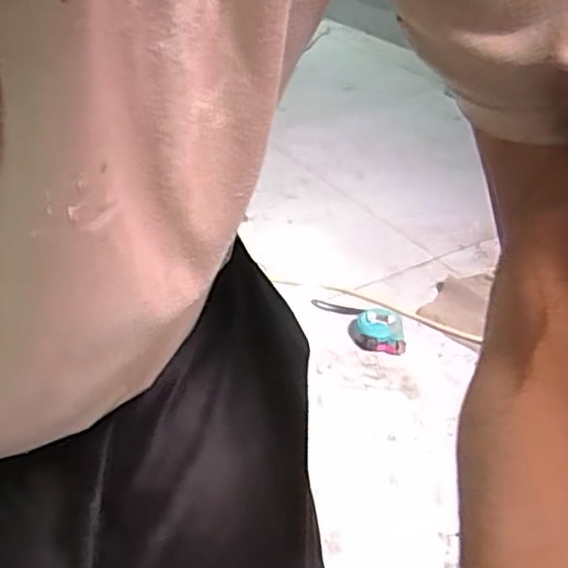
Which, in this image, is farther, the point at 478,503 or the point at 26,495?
the point at 26,495

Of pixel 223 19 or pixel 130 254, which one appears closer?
pixel 223 19

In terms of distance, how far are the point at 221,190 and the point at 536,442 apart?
4.92 inches

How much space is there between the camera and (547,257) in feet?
0.626

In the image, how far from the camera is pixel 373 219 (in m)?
1.166

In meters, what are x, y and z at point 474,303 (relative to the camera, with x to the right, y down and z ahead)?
(0.277, 0.029, 0.949)

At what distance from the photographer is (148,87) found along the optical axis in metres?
0.189

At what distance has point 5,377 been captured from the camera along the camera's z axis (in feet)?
0.709

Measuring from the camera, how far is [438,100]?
1.539 m

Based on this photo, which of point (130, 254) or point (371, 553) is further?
point (371, 553)

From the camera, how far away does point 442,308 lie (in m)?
0.956

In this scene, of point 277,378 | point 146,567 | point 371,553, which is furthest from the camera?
point 371,553

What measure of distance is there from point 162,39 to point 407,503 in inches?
24.35

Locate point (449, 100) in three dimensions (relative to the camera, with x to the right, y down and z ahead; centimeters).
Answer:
(38.6, -42.7, 151.8)

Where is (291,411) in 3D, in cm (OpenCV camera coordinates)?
(0.6, 9.5, 48.4)

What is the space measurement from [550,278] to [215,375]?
0.297 meters

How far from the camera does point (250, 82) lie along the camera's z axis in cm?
19.3

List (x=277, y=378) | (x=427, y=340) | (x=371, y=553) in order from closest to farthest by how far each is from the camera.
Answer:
(x=277, y=378) → (x=371, y=553) → (x=427, y=340)

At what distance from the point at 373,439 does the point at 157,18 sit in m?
0.661

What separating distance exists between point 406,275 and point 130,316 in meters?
0.846

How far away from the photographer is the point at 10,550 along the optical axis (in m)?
0.426

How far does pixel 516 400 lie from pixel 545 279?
0.043 metres

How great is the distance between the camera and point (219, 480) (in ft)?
1.385
